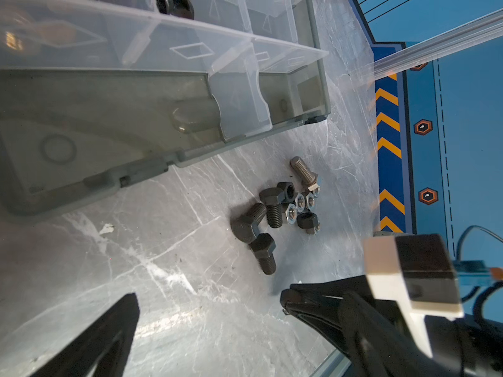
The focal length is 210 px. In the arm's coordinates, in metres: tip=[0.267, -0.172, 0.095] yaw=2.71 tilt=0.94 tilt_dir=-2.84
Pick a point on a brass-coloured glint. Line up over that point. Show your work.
Brass-coloured glint: pixel (14, 42)
Spot straight below the gripper: (155, 269)
Gap right in the image ≈ -0.077 m
Gap up in the image ≈ 0.104 m
Image right, in the arm's axes = (cos(yaw), sin(yaw)) = (cos(2.71), sin(2.71)) = (-0.908, 0.418)
Image up, in the arm's axes = (-sin(yaw), cos(yaw)) = (-0.418, -0.908)
Move = gap right × image right + gap up × image up = -0.077 × (-0.908, 0.418) + 0.104 × (-0.418, -0.908) = (0.026, -0.127) m
New position = tip + move = (0.267, -0.172) + (0.026, -0.127) = (0.293, -0.299) m
Length of the move = √(0.026² + (-0.127)²) = 0.130 m
Lined up before the move (within 0.02 m)? 0.130 ≥ 0.02, so no
